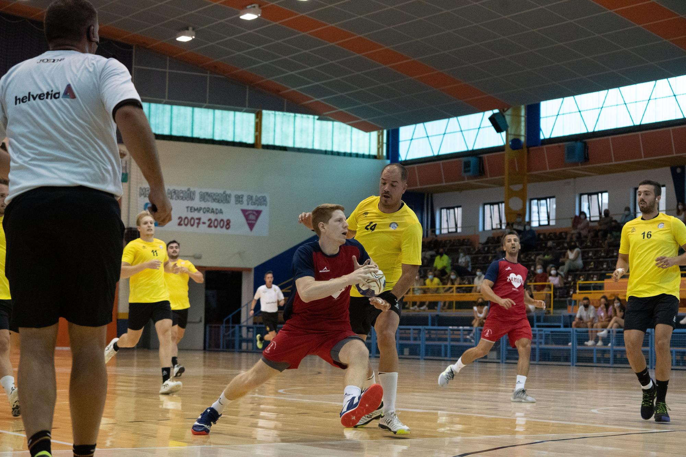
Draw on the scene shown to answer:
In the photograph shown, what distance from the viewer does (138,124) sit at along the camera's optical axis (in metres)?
3.05

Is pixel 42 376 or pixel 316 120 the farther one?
pixel 316 120

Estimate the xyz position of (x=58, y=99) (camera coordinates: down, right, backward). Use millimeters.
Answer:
(-496, -1099, -3178)

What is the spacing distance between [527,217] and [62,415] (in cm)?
2662

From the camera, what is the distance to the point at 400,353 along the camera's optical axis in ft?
76.8

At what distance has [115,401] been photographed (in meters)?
8.27

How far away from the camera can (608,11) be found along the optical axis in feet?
67.3

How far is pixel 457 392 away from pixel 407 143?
24150 mm

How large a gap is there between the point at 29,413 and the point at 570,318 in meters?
19.9

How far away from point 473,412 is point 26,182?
18.3 ft

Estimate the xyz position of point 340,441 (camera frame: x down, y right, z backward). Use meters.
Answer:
(1.42, -0.01, -5.50)

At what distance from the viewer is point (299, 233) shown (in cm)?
3181

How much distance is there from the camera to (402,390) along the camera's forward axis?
428 inches

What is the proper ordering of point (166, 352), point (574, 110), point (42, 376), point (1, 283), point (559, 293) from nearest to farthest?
point (42, 376) < point (1, 283) < point (166, 352) < point (559, 293) < point (574, 110)

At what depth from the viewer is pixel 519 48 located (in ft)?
75.9

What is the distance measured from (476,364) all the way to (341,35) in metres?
10.4

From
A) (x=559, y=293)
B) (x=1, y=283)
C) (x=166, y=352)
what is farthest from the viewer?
(x=559, y=293)

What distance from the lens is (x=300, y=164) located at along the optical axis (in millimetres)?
31859

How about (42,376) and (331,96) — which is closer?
(42,376)

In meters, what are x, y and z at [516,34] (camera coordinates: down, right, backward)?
(-5.25, 4.67, -22.25)

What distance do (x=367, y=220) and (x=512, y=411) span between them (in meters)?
2.64

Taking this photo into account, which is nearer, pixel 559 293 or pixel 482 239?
pixel 559 293

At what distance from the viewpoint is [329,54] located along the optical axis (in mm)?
25609
